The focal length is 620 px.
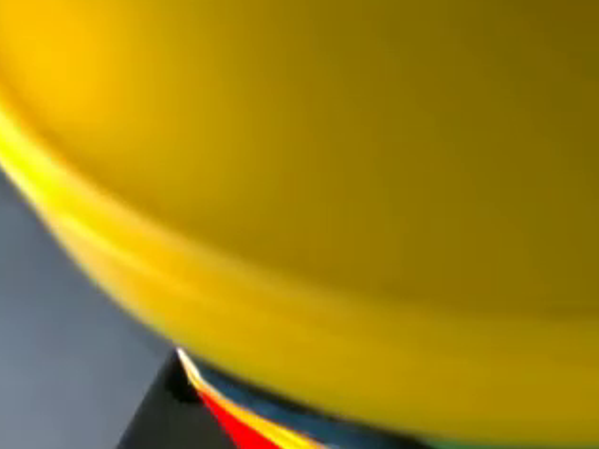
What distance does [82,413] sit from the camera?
25.8 centimetres

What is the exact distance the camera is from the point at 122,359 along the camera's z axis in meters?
0.270

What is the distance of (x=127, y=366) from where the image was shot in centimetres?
26.7

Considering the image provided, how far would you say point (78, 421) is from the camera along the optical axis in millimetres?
256

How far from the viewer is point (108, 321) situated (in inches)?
11.12

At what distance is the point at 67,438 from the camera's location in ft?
0.829
